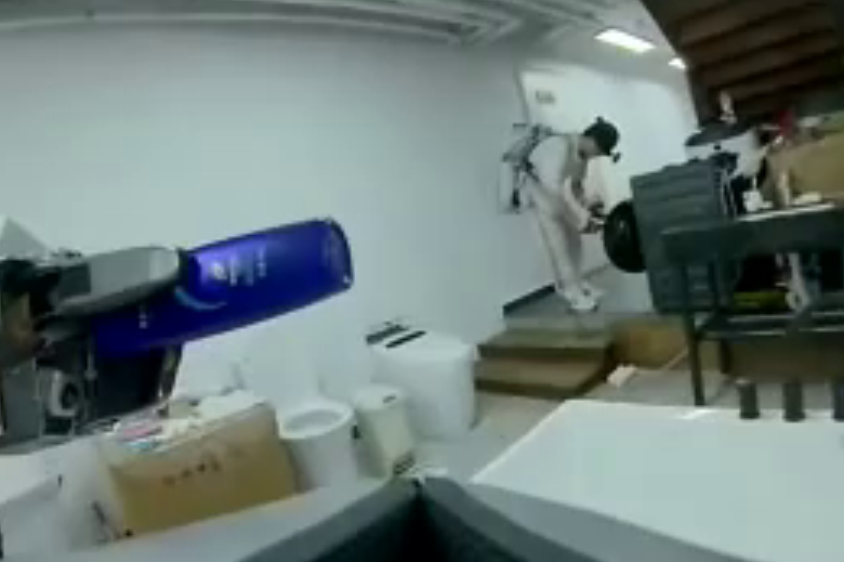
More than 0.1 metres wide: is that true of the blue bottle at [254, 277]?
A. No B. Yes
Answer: A
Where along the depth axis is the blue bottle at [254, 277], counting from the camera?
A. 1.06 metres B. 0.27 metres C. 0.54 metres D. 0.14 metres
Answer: B
